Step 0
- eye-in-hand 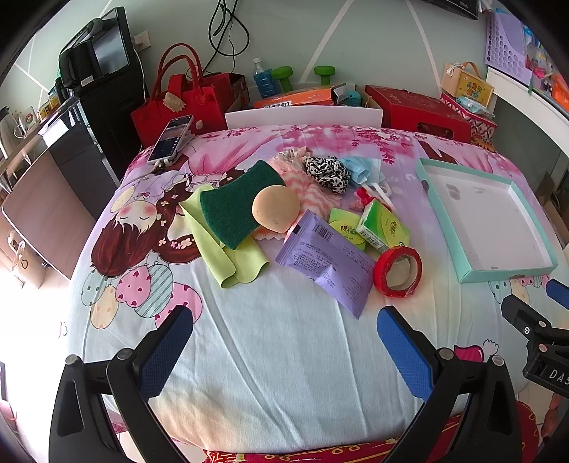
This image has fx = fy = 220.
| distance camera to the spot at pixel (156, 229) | 29.7 cm |
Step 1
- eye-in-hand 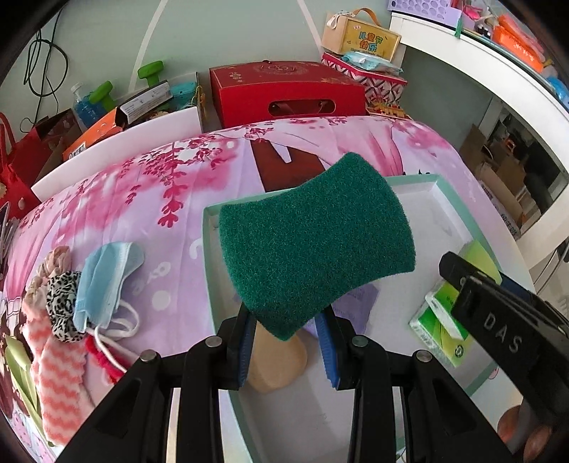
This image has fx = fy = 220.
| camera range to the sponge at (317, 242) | 10.2 cm |
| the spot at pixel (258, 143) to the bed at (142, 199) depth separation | 5.9 cm |
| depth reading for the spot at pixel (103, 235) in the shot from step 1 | 19.5 cm |
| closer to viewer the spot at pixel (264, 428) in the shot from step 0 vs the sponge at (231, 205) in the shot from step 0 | the spot at pixel (264, 428) in the shot from step 0 |
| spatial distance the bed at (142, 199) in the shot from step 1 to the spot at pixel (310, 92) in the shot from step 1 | 37.8 cm |
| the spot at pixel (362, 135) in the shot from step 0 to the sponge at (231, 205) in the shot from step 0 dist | 35.6 cm |
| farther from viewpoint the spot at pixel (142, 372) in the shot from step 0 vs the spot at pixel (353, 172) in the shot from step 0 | the spot at pixel (353, 172) in the shot from step 0 |
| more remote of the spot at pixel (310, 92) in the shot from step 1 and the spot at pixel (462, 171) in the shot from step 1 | the spot at pixel (310, 92) in the shot from step 1 |
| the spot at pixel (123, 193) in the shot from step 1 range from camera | 23.0 cm |
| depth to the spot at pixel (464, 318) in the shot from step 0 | 17.8 cm |
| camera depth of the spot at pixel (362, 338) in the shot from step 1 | 7.7 cm |
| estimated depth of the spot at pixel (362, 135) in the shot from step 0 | 41.9 cm |
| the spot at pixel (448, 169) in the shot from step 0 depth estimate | 31.4 cm |
